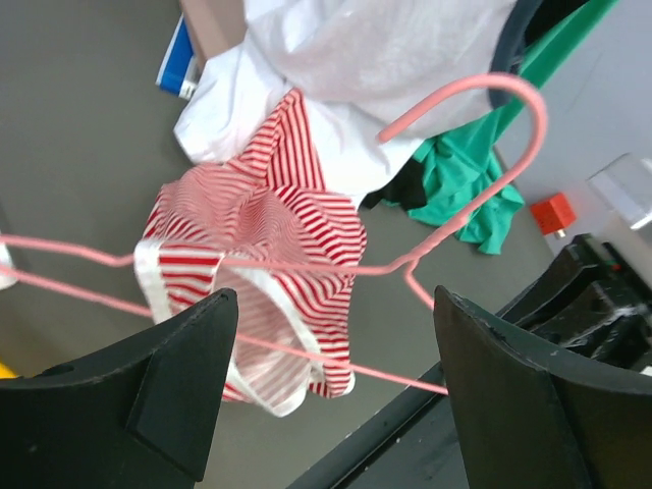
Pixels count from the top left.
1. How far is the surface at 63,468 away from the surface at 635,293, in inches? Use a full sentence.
The Euclidean distance from the surface at 63,468 to the surface at 635,293 measures 9.9 inches.
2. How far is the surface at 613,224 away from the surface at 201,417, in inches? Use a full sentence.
The Euclidean distance from the surface at 613,224 to the surface at 201,417 measures 9.3 inches.
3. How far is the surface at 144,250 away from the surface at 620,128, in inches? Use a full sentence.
The Euclidean distance from the surface at 144,250 to the surface at 620,128 measures 29.0 inches.
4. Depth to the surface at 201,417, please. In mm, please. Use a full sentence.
From the viewpoint of this photo, the surface at 201,417 is 111 millimetres away.
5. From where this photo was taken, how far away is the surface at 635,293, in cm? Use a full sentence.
The surface at 635,293 lies at roughly 21.0 centimetres from the camera.
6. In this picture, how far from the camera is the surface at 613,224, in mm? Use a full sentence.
The surface at 613,224 appears at a camera distance of 225 millimetres.
